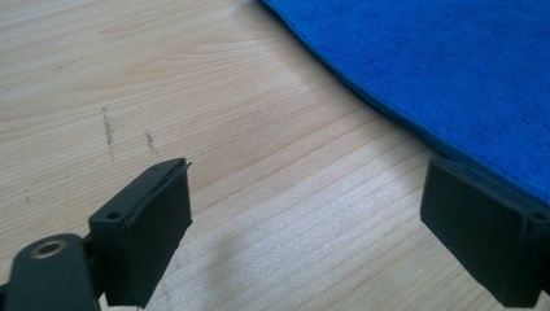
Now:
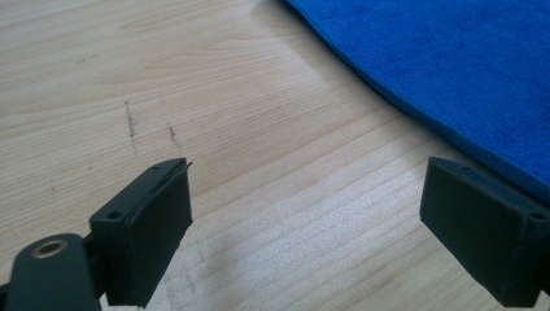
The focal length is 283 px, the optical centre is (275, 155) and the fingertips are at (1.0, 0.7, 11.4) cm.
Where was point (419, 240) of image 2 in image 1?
[395, 241]
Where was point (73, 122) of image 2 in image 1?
[49, 130]
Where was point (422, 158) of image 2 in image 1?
[399, 159]
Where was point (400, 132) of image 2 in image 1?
[377, 133]
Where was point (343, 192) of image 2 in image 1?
[319, 195]
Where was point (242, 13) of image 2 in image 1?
[222, 16]
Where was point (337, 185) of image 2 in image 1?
[314, 188]
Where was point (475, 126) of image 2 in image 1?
[451, 125]
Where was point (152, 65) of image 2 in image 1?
[131, 70]
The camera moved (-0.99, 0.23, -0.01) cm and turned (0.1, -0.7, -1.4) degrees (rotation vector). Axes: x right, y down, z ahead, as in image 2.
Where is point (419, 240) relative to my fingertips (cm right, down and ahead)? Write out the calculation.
Same point in image 1: (395, 241)
Lens distortion: small
Without the rotation = (395, 241) rotated by (-0.1, 0.7, 1.4) degrees = (397, 245)
Shift in x = 397 - 419 = -22 px
Pixels from centre = 397 - 275 = 122 px
Depth = (focal length × move right - pixels from centre × move ahead) / shift = (283 × (-0.99) - 122 × (-0.01)) / (-22) = (-280.17 - (-1.22)) / (-22) = -278.95 / (-22) = 12.7 cm
Right of the camera = (x - centre x) × depth / focal length = (419 - 275) × 12.7 / 283 = 6.5 cm
Down from the camera = (y - centre y) × depth / focal length = (240 - 155) × 12.7 / 283 = 3.8 cm
Offset = (right, down, depth) - fingertips = (6.5, 3.8, 12.7) - (1.0, 0.7, 11.4) = (5.5, 3.1, 1.3) cm
Between the fingers? no
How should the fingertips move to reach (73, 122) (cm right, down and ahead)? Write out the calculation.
Same point in image 1: (49, 130)
Lens distortion: small
Without the rotation = (49, 130) rotated by (-0.1, 0.7, 1.4) degrees = (55, 125)
Shift in x = 55 - 73 = -18 px
Pixels from centre = 55 - 275 = -220 px
Depth = (focal length × move right - pixels from centre × move ahead) / shift = (283 × (-0.99) - (-220) × (-0.01)) / (-18) = (-280.17 - 2.2) / (-18) = -282.37 / (-18) = 15.7 cm
Right of the camera ≈ -11.4 cm
Down from the camera ≈ -1.9 cm
Offset = (right, down, depth) - fingertips = (-11.4, -1.9, 15.7) - (1.0, 0.7, 11.4) = (-12.4, -2.6, 4.3) cm
Between the fingers? no
